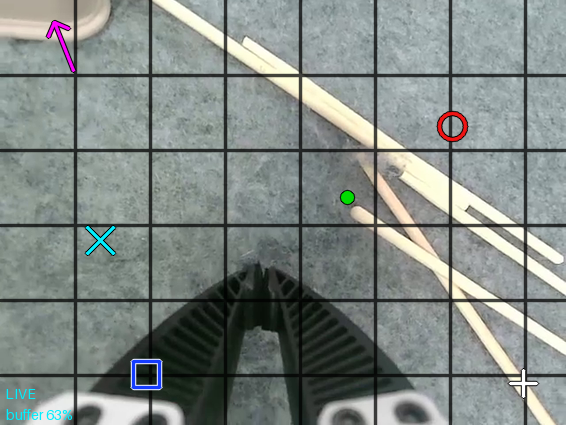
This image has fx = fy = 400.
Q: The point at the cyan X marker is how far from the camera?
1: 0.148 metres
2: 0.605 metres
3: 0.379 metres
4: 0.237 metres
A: 1
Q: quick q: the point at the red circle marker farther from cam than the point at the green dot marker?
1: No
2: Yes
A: 2
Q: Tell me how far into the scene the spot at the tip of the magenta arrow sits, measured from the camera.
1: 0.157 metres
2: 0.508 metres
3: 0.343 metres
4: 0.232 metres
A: 1
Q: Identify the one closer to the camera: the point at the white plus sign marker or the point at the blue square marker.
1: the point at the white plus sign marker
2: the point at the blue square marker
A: 2
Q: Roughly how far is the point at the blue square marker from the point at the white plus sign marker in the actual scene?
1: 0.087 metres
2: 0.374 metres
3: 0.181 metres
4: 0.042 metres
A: 3
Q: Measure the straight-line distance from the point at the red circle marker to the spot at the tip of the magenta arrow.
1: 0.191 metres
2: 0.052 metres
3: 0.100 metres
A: 1
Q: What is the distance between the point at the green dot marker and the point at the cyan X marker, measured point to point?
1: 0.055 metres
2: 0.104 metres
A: 2
